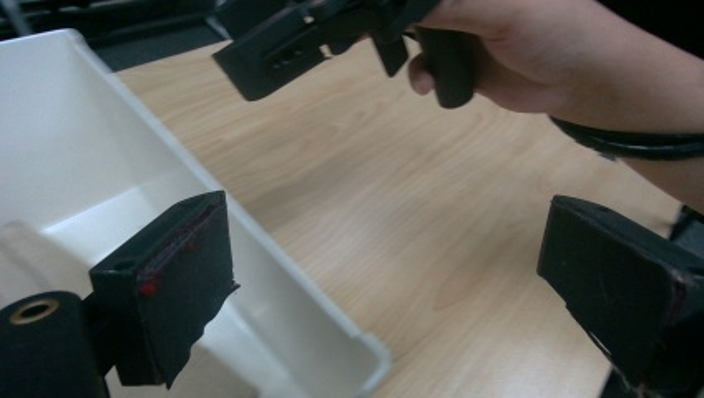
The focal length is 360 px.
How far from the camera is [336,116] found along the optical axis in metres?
0.450

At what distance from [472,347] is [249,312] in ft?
0.558

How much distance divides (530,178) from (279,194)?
0.285 meters

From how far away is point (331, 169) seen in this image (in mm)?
387

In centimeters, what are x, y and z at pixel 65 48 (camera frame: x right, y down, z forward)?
(-19.1, -10.1, 23.8)

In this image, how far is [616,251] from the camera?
0.232 feet

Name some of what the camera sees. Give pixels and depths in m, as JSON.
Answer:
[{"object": "box", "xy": [100, 158], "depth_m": 0.297}]

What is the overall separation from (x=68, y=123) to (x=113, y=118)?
0.041m

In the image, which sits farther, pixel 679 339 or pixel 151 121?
pixel 151 121

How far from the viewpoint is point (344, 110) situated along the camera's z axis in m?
0.460

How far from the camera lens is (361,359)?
0.434 feet

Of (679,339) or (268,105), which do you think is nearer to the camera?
(679,339)

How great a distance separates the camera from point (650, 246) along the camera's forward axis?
0.067 meters

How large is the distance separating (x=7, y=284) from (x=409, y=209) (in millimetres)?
309

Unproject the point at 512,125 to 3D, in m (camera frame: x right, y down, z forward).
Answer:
(0.215, -0.100, 0.483)

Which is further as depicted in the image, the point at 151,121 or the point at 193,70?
the point at 193,70

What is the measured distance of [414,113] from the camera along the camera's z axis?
0.475 m

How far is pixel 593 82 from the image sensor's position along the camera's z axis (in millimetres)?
181
